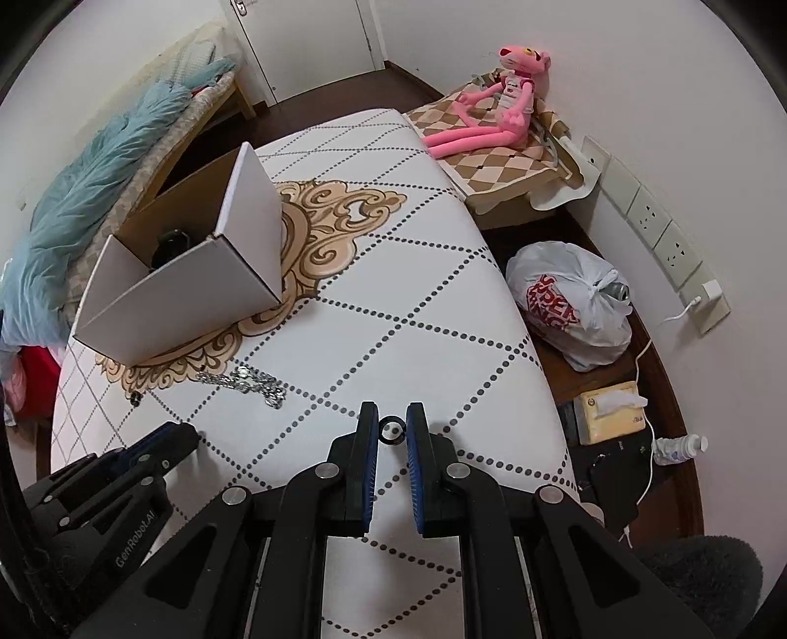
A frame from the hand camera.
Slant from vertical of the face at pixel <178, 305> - 1°
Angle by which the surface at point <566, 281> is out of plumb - 61°
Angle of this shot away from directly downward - 30°
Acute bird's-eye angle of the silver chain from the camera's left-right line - 13°
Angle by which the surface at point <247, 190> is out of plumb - 2°
